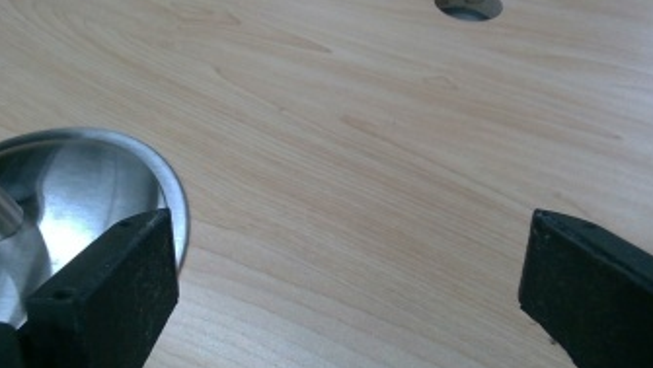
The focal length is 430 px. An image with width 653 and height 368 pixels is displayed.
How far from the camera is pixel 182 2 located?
1.050ft

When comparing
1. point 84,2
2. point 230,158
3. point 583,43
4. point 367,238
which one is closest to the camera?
point 367,238

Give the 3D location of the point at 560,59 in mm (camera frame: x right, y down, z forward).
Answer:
(152, -81, 284)

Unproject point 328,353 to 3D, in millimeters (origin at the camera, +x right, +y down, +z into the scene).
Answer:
(1, 66, 163)

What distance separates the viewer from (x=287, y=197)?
0.209 m

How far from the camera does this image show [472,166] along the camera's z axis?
0.736ft

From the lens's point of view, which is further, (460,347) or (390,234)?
(390,234)

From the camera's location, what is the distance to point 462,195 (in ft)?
0.698

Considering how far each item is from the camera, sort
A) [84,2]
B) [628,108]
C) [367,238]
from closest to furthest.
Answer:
[367,238]
[628,108]
[84,2]

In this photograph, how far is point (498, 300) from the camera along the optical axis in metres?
0.179

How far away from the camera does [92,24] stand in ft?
0.984

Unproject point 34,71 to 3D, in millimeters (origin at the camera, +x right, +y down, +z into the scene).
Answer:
(-188, -73, 267)

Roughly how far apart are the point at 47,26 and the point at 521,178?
12.89 inches

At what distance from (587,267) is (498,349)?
0.339ft

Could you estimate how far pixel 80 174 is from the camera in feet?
0.696

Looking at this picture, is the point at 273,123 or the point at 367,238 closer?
the point at 367,238

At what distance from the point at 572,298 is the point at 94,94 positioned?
0.266 meters

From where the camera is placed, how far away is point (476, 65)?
10.95 inches

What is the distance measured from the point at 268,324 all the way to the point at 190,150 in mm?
107

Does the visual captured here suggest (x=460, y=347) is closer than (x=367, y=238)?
Yes

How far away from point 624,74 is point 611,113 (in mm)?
43

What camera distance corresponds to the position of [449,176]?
22.0 centimetres
